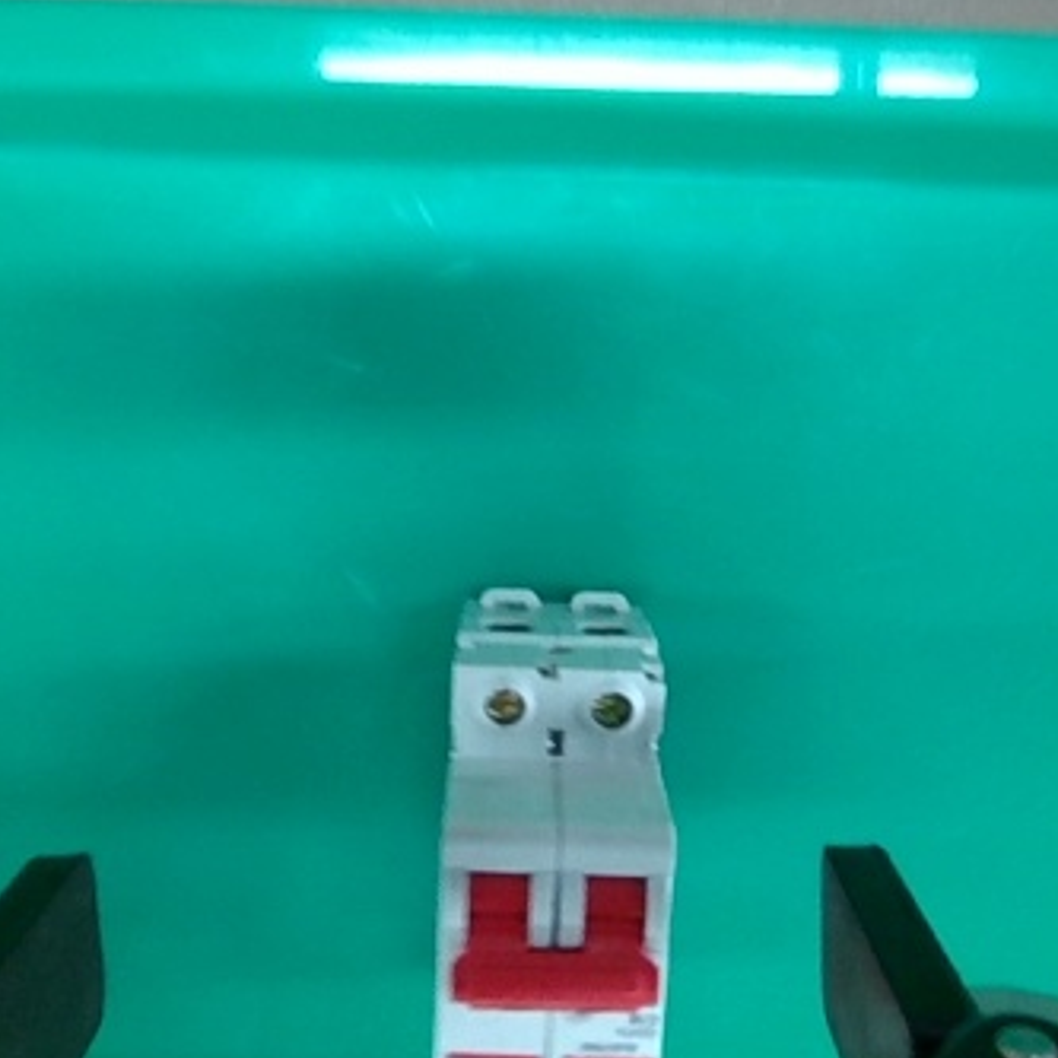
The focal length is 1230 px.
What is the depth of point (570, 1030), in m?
0.19
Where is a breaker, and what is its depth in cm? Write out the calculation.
Pixel: (560, 846)
Edge pixels: (441, 831), (676, 843)
Span in pixels = sqrt((676 - 441)^2 + (843 - 831)^2) = 235 px
Real span ≈ 3.6 cm
Depth = focal length * real span / span in pixels = 1230 * 3.6 / 235 = 18.8 cm
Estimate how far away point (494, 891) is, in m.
0.19
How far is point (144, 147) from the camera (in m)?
0.23
